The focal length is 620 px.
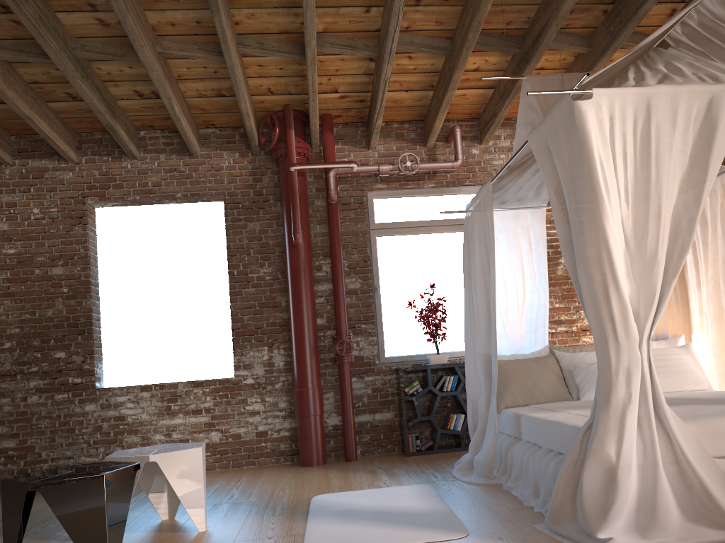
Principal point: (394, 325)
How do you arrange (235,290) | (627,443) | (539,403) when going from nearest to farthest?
(627,443)
(539,403)
(235,290)

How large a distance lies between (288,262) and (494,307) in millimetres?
2413

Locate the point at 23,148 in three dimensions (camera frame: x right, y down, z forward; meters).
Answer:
(-3.58, -1.71, 6.01)

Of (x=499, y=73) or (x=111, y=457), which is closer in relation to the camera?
(x=111, y=457)

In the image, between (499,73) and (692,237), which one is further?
(499,73)

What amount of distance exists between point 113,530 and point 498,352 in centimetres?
313

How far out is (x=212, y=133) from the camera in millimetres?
6222

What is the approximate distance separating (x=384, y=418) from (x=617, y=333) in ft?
11.9

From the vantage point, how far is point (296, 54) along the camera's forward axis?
4.86 meters

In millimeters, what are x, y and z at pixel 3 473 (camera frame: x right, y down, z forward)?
(-3606, 1373, 5789)

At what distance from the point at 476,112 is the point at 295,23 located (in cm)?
235

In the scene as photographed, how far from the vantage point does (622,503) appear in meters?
2.71

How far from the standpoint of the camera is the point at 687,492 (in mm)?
2813

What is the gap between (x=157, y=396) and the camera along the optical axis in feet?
19.6

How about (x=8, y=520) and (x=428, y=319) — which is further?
(x=428, y=319)

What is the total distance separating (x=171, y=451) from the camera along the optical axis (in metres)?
3.61

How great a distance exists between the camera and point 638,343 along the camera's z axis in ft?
9.58

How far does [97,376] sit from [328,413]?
2244 mm

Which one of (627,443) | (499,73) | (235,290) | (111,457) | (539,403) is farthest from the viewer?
(235,290)

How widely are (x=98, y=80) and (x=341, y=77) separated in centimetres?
199

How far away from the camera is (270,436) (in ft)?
19.9

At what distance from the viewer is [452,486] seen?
438 centimetres

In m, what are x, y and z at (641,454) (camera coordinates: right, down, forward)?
(1.13, 0.59, 2.83)
